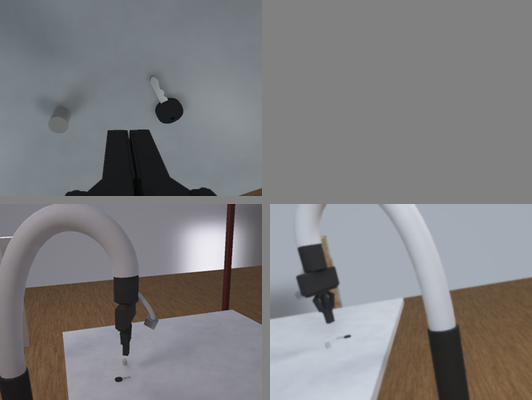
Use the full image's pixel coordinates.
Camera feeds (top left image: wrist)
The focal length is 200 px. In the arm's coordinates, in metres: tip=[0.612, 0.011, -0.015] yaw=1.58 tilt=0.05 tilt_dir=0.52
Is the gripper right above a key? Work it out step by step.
Key: at (166, 104)
Spot straight below the gripper: (119, 94)
Gap right in the image ≈ 0.040 m
Gap up in the image ≈ -0.009 m
Image right, in the arm's axes = (cos(yaw), sin(yaw)) = (cos(1.58), sin(1.58)) = (-0.009, 1.000)
Image up, in the arm's axes = (-sin(yaw), cos(yaw)) = (-1.000, -0.009)
Move = gap right × image right + gap up × image up = 0.040 × (-0.009, 1.000) + (-0.009) × (-1.000, -0.009) = (0.009, 0.040) m
Goal = tip + move = (0.612, 0.011) + (0.009, 0.040) = (0.621, 0.051) m
Distance to move = √(0.009² + 0.040²) = 0.041 m
Lined up (within 0.02 m)? 0.041 ≥ 0.02, so no
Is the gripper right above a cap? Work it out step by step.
Cap: at (60, 120)
Spot straight below the gripper: (119, 94)
Gap right in the image ≈ -0.047 m
Gap up in the image ≈ -0.014 m
Image right, in the arm's axes = (cos(yaw), sin(yaw)) = (cos(1.58), sin(1.58)) = (-0.009, 1.000)
Image up, in the arm's axes = (-sin(yaw), cos(yaw)) = (-1.000, -0.009)
Move = gap right × image right + gap up × image up = -0.047 × (-0.009, 1.000) + (-0.014) × (-1.000, -0.009) = (0.014, -0.047) m
Goal = tip + move = (0.612, 0.011) + (0.014, -0.047) = (0.626, -0.036) m
Distance to move = √(0.014² + (-0.047)²) = 0.049 m
Lined up (within 0.02 m)? 0.049 ≥ 0.02, so no
